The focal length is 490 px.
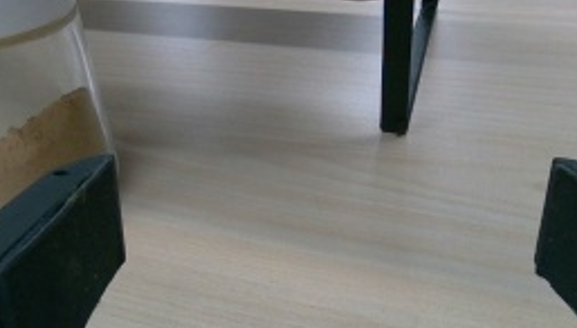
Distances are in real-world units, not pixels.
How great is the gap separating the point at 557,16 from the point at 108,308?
478 millimetres

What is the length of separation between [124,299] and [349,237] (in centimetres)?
10.4

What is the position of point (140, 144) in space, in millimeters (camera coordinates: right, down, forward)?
(-94, -12, 308)

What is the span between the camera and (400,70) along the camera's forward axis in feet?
0.942

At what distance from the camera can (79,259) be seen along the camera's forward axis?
7.9 cm

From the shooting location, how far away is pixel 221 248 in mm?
231

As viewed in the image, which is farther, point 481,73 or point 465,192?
point 481,73

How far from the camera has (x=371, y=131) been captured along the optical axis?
31.2 cm

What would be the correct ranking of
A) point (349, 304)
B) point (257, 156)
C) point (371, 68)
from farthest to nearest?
point (371, 68) > point (257, 156) > point (349, 304)

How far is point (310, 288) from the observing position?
0.210 meters

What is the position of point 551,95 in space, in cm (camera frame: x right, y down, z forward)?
(18.5, -4.8, 34.4)

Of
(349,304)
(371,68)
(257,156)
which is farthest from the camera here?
(371,68)

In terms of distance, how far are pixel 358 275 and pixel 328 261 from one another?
0.048ft

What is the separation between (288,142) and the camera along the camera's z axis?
0.304 m

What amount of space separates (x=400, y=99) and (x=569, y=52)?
20.2cm

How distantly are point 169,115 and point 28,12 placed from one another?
0.146 m

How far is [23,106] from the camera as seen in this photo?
0.688ft

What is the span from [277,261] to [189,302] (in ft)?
0.139

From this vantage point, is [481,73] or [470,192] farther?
[481,73]

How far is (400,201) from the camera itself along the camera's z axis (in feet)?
0.836

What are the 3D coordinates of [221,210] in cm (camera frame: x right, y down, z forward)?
(-3.5, 2.4, 25.4)

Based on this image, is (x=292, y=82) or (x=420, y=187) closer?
(x=420, y=187)

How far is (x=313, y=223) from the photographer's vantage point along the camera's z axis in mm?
243
